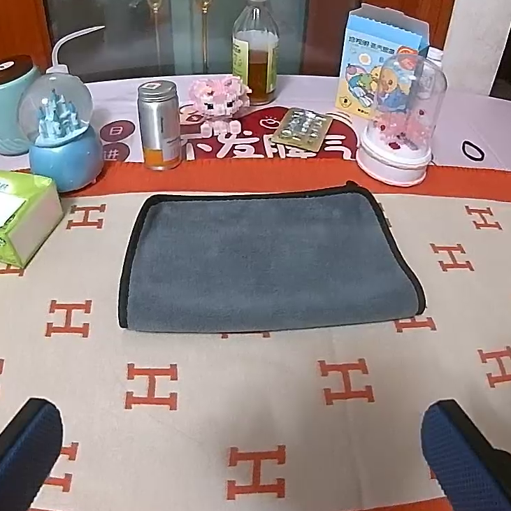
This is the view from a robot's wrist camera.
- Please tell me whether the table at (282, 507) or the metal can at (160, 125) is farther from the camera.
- The metal can is farther.
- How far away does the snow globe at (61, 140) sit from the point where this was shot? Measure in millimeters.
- I'd estimate 480 millimeters.
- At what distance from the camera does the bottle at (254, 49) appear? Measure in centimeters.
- Somewhere near 59.7 centimeters.
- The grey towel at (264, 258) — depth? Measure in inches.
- Close to 17.6 inches.
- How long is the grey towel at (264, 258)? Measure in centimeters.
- Roughly 29.6 centimeters at its longest.
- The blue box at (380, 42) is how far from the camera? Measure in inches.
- Roughly 22.0 inches from the viewpoint.
